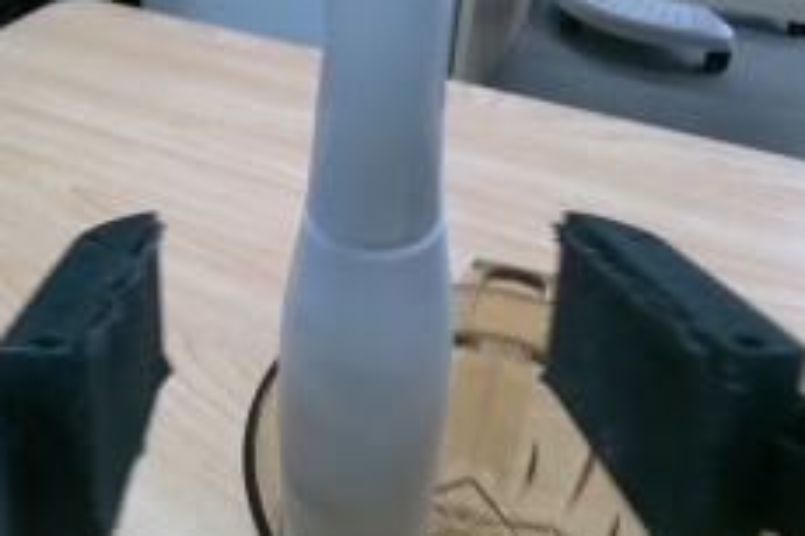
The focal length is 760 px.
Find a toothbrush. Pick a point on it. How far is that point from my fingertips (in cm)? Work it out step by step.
Where the fingertips would meet: pixel (352, 264), depth ≈ 11.2 cm
Toothbrush: pixel (369, 310), depth ≈ 8.7 cm
Forward = object depth - fingertip depth = 8.7 - 11.2 = -2.5 cm
Right of the fingertips ≈ 0.0 cm
Down from the fingertips ≈ 0.4 cm
Straight-line distance = √(forward² + right² + down²) = √((-2.5)² + 0.0² + 0.4²) = 2.5 cm
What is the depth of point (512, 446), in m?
0.176
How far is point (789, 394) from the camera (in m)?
0.069
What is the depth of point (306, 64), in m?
0.450
